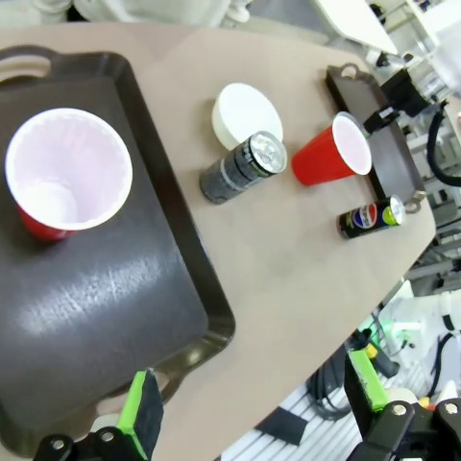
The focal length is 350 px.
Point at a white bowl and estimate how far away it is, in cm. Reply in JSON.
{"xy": [244, 112], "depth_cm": 46.1}
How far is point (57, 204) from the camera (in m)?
0.321
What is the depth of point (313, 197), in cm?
58.9
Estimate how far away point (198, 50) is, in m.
0.510
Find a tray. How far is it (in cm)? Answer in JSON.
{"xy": [54, 326], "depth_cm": 29.4}
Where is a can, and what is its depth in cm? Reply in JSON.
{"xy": [260, 157], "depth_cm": 36.2}
